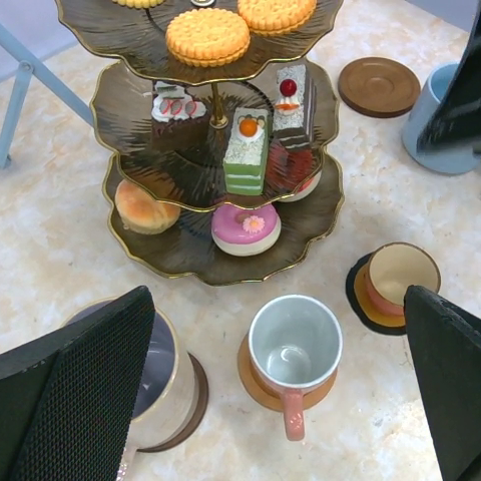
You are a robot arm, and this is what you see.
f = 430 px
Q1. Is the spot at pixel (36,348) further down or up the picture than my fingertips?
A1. down

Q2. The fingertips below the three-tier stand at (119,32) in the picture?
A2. yes

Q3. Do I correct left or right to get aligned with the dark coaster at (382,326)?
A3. right

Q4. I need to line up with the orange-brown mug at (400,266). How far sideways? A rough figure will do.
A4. 4 in to the right

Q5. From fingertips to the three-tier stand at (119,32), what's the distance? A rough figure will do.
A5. about 8 in

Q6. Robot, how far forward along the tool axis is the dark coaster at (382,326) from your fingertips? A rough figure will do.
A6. about 5 in

